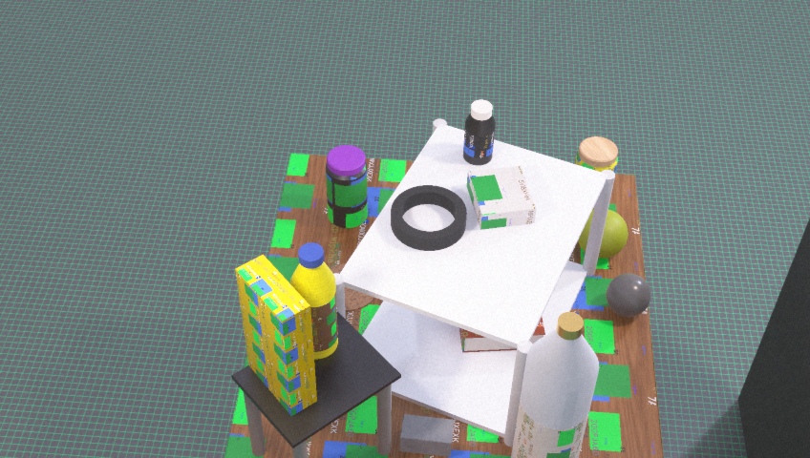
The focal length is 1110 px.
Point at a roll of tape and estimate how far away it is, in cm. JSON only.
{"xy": [428, 237], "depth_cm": 148.7}
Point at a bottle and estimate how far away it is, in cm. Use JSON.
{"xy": [479, 134], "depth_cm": 157.9}
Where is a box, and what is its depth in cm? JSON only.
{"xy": [277, 334], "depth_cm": 126.0}
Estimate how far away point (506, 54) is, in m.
3.207
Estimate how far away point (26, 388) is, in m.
2.367
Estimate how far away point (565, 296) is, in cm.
171.6
